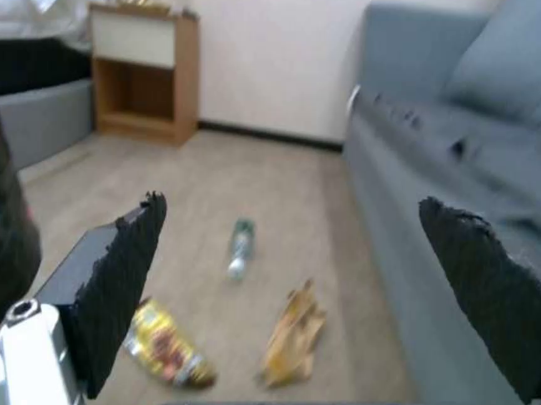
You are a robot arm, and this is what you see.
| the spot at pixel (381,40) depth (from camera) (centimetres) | 140.4 |
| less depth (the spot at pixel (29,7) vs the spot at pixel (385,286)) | spot at pixel (385,286) |
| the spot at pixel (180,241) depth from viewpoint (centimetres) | 82.7 |
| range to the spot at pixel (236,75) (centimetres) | 164.5 |
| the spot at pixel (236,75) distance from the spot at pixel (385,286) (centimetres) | 122.0 |
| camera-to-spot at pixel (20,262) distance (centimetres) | 22.3 |
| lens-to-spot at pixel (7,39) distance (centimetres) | 99.0 |
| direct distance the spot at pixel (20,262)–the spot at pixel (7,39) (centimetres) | 111.5 |
